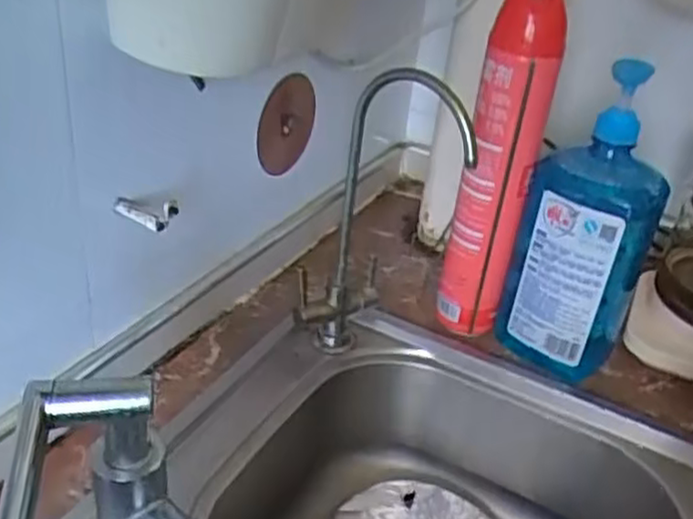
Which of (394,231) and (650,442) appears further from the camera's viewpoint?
(394,231)

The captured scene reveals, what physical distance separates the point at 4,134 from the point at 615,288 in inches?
20.12

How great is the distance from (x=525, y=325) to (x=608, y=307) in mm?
78

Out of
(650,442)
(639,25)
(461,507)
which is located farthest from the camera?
(639,25)

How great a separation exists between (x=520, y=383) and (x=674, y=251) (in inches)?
9.15

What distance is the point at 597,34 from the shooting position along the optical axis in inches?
32.36

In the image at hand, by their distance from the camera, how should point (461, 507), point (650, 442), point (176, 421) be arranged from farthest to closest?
point (461, 507), point (650, 442), point (176, 421)

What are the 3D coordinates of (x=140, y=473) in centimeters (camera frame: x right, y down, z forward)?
(-12.2, 12.8, 43.0)

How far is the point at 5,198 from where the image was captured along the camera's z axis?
0.50 m

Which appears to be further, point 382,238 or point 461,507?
point 382,238

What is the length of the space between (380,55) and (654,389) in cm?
41.8

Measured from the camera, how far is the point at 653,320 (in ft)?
2.37

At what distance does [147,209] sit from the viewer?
563 millimetres

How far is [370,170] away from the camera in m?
0.95

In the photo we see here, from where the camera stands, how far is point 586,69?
0.85 m

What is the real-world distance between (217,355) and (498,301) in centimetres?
29.1

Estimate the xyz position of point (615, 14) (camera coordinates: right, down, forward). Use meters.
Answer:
(0.308, -0.282, 0.829)

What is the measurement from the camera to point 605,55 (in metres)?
0.87

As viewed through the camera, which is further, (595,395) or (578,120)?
(578,120)

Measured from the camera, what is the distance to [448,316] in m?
0.74

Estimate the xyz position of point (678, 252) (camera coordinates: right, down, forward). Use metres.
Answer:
(0.349, -0.007, 0.760)

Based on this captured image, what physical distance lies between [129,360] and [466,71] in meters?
0.52

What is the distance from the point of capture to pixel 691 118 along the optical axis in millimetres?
944
